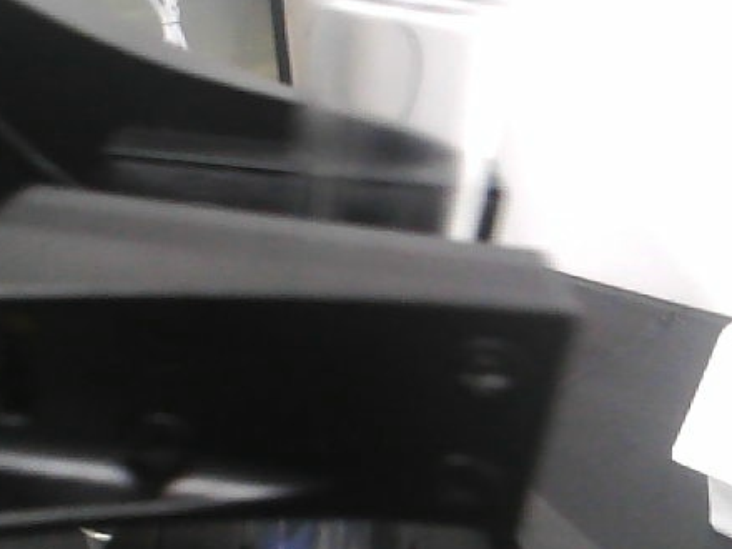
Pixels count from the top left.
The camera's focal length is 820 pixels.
What depth would a depth sensor at the camera report for point (618, 293)? No need to be exact. Answer: 82 cm
Which of point (603, 19) and point (543, 548) is at the greater distance from the camera? Answer: Point (603, 19)
Distance of point (401, 413) from the lens? No need to be exact. Answer: 6 cm
How far away does point (611, 331) sit from the point where this was shot? No need to be exact. Answer: 75 cm
Find the distance between point (611, 331) and point (618, 293). No need to be exact. Answer: 8 cm
Which is farther out, point (514, 345) or point (60, 67)? Answer: Point (60, 67)
